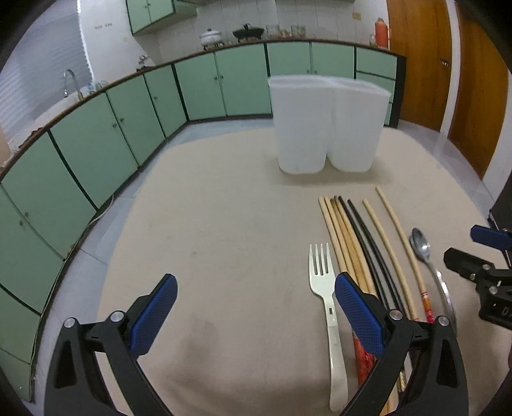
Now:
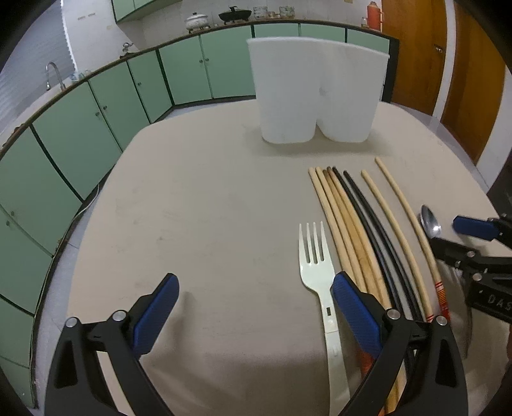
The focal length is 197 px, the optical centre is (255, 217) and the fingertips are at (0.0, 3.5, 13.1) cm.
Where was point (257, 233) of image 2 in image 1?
[276, 250]
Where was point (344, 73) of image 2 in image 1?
[350, 112]
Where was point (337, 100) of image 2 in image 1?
[344, 135]
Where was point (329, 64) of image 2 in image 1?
[338, 104]
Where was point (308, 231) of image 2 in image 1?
[316, 249]
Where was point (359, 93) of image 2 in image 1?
[363, 129]
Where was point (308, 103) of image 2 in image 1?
[319, 139]
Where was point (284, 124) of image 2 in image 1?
[298, 157]
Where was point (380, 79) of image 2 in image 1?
[384, 107]
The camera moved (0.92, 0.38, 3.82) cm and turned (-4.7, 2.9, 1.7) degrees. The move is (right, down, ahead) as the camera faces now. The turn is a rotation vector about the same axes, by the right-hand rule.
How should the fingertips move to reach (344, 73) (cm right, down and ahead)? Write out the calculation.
Match in image 1: (350, 112)
Lens distortion: too large to triangulate
Depth: about 14.1 cm
Right of the camera: about 8.9 cm
Down from the camera: about -14.4 cm
Offset = (right, down, depth) - fingertips = (8.9, -14.4, 14.1) - (0.0, 3.5, 13.1) = (8.9, -17.9, 1.0) cm
If I closed now, would that point be between the fingertips? no
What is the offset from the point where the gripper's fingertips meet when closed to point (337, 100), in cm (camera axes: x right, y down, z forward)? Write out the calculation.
Match in image 1: (344, 135)
Lens distortion: too large to triangulate
Depth: about 17.2 cm
Right of the camera: about 8.9 cm
Down from the camera: about -12.7 cm
Offset = (right, down, depth) - fingertips = (8.9, -12.7, 17.2) - (0.0, 3.5, 13.1) = (8.9, -16.2, 4.1) cm
If I closed now, would that point be between the fingertips? no
